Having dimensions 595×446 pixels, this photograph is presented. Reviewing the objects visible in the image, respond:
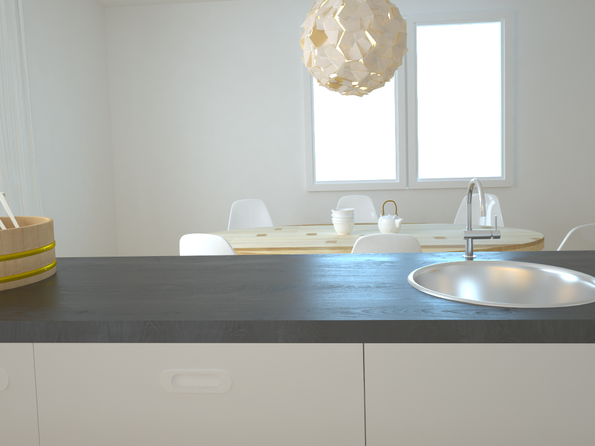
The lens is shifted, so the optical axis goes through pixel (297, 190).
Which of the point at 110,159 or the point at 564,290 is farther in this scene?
the point at 110,159

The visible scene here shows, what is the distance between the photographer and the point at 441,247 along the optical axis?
2.75 m

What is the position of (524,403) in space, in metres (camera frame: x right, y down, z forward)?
(0.39, 0.36, 0.87)

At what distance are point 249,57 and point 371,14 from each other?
2250 mm

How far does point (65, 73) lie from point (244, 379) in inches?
155

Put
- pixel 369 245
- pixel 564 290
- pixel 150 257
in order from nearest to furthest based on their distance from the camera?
pixel 564 290 → pixel 150 257 → pixel 369 245

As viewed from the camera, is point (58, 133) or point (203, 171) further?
point (203, 171)

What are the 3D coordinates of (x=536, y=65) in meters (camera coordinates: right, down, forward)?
(2.15, -1.13, 4.64)

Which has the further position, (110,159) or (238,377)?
(110,159)

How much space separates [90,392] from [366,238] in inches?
55.2

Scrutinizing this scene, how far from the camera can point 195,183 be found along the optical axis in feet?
16.3

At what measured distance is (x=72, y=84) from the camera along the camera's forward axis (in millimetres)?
4272

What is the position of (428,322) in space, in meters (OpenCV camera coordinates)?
(0.22, 0.22, 0.88)

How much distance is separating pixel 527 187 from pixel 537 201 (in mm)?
162

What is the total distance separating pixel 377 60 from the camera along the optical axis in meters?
2.85

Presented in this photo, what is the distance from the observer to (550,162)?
4.69m

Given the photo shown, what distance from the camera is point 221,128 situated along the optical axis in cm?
491

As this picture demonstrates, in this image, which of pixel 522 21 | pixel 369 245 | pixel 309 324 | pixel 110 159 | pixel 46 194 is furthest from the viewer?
pixel 110 159

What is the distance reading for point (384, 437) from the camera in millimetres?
898

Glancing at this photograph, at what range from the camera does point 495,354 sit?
2.86 ft

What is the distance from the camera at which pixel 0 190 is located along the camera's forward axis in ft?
10.4

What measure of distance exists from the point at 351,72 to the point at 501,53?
7.86 ft

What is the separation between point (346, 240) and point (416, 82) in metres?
2.25
